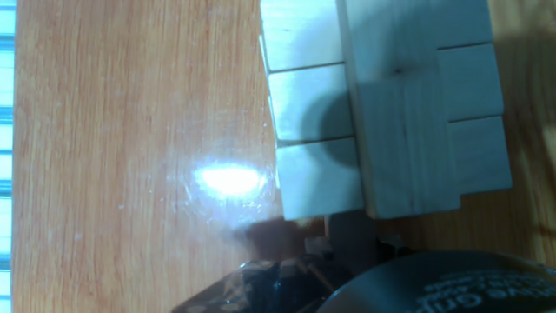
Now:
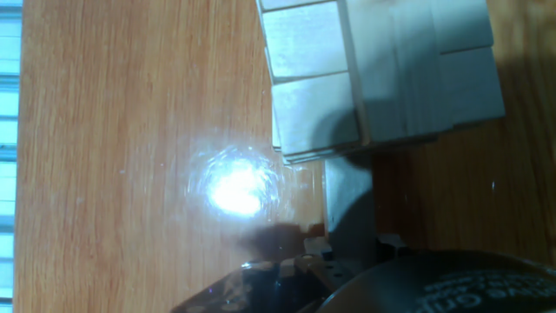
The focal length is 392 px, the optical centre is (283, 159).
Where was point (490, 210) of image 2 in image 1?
[494, 244]
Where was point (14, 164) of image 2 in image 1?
[10, 200]
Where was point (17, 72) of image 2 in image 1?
[11, 105]
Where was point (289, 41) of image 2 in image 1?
[296, 105]
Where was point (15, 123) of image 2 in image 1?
[9, 157]
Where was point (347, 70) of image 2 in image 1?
[352, 135]
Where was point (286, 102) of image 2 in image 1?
[291, 166]
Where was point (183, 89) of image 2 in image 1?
[183, 121]
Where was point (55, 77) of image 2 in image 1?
[50, 110]
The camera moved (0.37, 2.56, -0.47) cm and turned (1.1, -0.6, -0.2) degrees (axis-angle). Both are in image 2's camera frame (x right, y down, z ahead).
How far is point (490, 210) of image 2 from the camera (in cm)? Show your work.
Match in image 1: (494, 244)
Lens distortion: small
Without the rotation = (494, 244) rotated by (-1.1, 0.6, 0.2) degrees = (500, 253)
Disparity in y = 253 - 210 = 43 px
Pixels from centre = 253 - 159 = 94 px
Depth = (focal length * move down - pixels from centre * move ahead) / disparity = (392 * 2.56 - 94 * (-0.47)) / 43 = (1003.52 - (-44.18)) / 43 = 1047.7 / 43 = 24.4 cm
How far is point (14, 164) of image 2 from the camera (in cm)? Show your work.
Match in image 1: (10, 200)
Lens distortion: small
Without the rotation = (10, 200) rotated by (-1.1, 0.6, 0.2) degrees = (15, 206)
Disparity in y = 206 - 164 = 42 px
Pixels from centre = 206 - 159 = 47 px
Depth = (focal length * move down - pixels from centre * move ahead) / disparity = (392 * 2.56 - 47 * (-0.47)) / 42 = (1003.52 - (-22.09)) / 42 = 1025.61 / 42 = 24.4 cm
